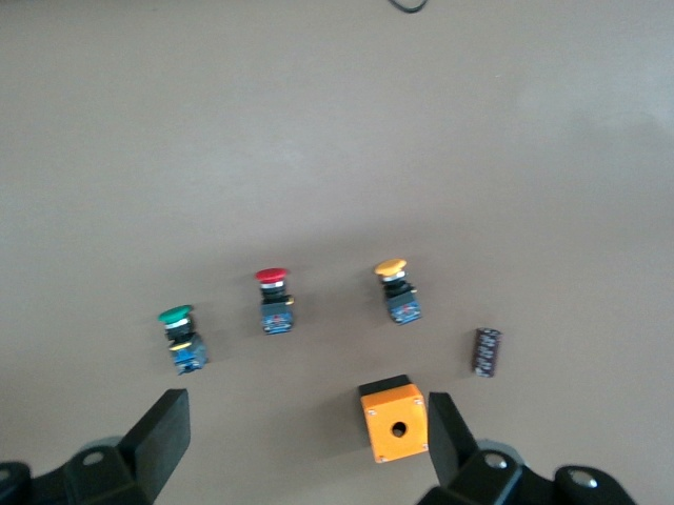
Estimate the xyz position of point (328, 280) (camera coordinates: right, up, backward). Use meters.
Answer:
(-0.015, -0.034, -0.533)

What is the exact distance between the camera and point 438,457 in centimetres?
13.2

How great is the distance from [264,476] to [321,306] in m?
0.254

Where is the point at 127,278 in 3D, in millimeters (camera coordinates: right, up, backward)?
(-264, -30, -506)

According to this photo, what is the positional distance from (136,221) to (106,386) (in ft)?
0.720

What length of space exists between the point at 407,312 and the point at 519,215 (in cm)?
20.4

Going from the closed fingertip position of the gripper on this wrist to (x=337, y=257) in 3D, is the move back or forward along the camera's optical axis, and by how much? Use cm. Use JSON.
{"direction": "forward", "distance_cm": 36.6}

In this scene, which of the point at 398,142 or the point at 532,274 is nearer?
the point at 398,142

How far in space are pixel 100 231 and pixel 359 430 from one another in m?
0.428

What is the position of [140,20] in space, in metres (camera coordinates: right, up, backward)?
(-0.230, 0.270, -0.466)

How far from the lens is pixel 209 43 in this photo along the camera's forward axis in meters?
0.477

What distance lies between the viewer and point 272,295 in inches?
19.79

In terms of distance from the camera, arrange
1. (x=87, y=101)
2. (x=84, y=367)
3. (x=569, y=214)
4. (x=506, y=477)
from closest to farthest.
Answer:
(x=506, y=477) < (x=87, y=101) < (x=84, y=367) < (x=569, y=214)

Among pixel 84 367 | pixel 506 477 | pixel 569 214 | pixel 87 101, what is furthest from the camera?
pixel 569 214

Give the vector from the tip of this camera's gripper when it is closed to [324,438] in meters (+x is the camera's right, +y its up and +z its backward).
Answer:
(-0.010, -0.197, -0.401)

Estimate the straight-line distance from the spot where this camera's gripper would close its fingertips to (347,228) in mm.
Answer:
374

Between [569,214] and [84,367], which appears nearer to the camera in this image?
[84,367]

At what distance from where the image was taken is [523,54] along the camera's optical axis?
20.43 inches

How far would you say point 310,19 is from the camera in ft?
1.593

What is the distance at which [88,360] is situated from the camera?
1.690 ft

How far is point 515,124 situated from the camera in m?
0.531

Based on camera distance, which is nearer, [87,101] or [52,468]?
[87,101]

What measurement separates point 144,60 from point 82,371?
0.393m

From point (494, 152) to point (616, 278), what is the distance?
0.261 m

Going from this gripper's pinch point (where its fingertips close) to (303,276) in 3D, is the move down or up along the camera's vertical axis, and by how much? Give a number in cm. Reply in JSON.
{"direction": "up", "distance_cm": 3.1}

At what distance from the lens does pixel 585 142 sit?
1.786 feet

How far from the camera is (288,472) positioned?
0.566 metres
